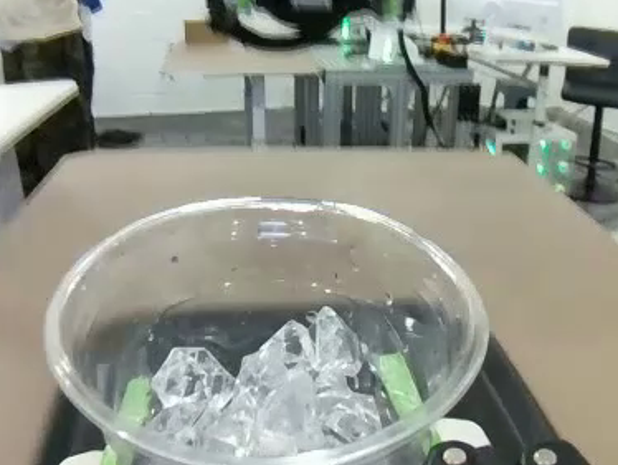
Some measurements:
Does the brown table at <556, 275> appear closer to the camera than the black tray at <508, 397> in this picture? No.
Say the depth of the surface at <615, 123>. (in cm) 405.0 cm.
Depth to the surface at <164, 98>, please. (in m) 4.063 m.
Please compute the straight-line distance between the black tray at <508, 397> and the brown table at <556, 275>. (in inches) 7.4 in.
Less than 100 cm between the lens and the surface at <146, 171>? Yes.
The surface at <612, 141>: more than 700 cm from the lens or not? No.
